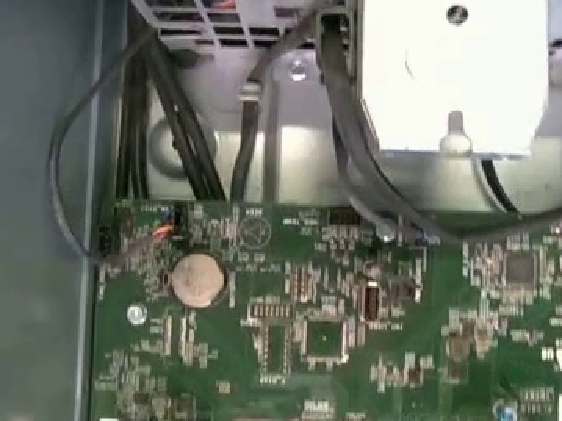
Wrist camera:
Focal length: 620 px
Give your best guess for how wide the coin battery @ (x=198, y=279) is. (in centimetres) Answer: 2.1 centimetres
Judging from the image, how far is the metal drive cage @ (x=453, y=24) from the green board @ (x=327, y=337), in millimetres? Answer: 126 millimetres
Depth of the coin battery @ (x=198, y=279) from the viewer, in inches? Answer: 9.2 inches
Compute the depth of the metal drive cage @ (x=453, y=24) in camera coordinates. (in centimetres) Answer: 16.0 centimetres
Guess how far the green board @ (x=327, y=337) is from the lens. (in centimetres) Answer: 23.7 centimetres
